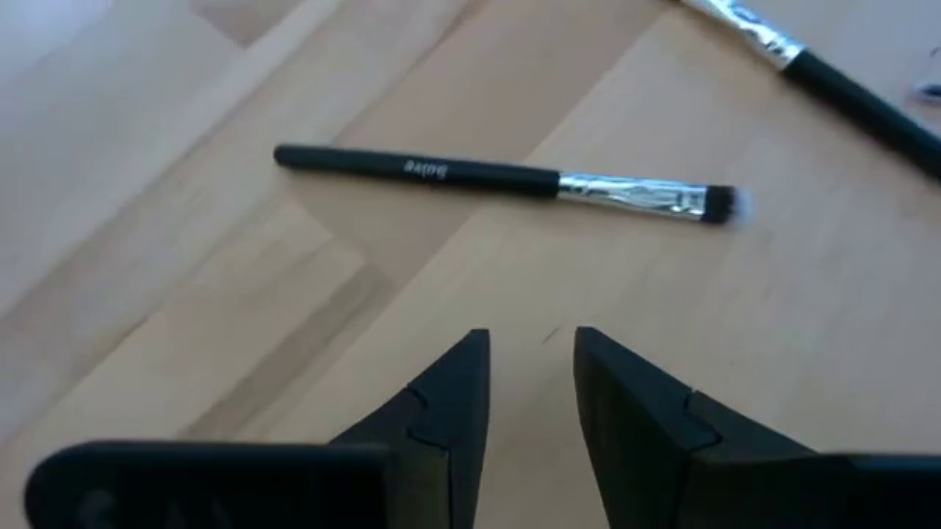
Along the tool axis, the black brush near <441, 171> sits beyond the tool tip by 3.8 centimeters.
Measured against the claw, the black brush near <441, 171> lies left.
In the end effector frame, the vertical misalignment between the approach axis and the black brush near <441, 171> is 3.6 centimeters up.
